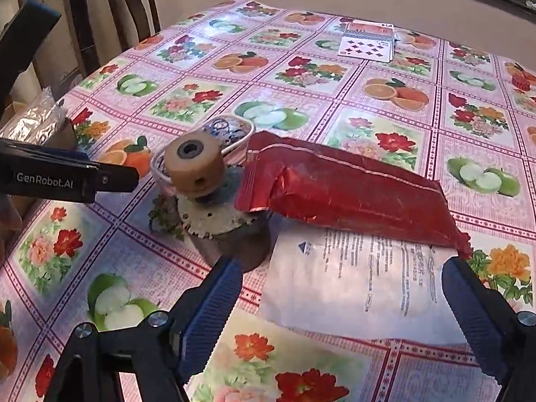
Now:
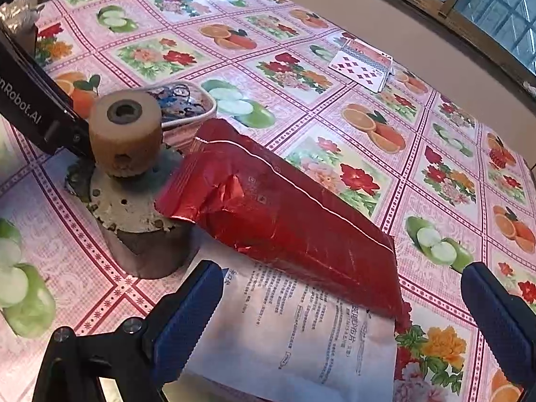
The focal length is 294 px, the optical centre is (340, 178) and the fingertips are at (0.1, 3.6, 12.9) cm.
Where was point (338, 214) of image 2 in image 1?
[381, 173]
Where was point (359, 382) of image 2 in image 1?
[438, 309]
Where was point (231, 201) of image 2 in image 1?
[290, 186]
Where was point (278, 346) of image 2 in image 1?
[360, 292]
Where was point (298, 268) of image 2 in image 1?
[359, 224]
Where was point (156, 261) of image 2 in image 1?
[244, 257]
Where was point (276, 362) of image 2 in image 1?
[362, 306]
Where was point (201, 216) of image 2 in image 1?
[272, 203]
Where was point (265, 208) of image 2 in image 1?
[317, 184]
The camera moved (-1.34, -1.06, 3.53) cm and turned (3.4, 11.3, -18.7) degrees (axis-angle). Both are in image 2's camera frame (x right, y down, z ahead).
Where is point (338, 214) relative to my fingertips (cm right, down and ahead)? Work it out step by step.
Same point in image 1: (381, 173)
Lens distortion: small
With the camera's turn undone = (381, 173) rotated by (-3.4, -11.3, 18.7) degrees = (320, 194)
Disparity in y = 194 - 214 = -20 px
Pixels from centre = 194 - 178 = 16 px
Depth = (focal length * move down - pixels from centre * move ahead) / disparity = (294 * (-1.06) - 16 * 3.53) / (-20) = (-311.64 - 56.48) / (-20) = -368.12 / (-20) = 18.4 cm
Right of the camera = (x - centre x) * depth / focal length = (338 - 340) * 18.4 / 294 = -0.1 cm
Down from the camera = (y - centre y) * depth / focal length = (214 - 178) * 18.4 / 294 = 2.3 cm
From the fingertips = (right, down, depth) - fingertips = (-0.1, 2.3, 18.4) - (0.1, 3.6, 12.9) = (-0.2, -1.3, 5.5) cm
Between the fingers? no
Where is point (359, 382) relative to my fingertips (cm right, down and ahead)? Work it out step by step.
Same point in image 1: (438, 309)
Lens distortion: too large to triangulate
Depth ~ 13.9 cm
Right of the camera ~ 1.1 cm
Down from the camera ~ 11.7 cm
From the fingertips = (right, down, depth) - fingertips = (1.1, 11.7, 13.9) - (0.1, 3.6, 12.9) = (1.0, 8.1, 1.0) cm
Between the fingers? no
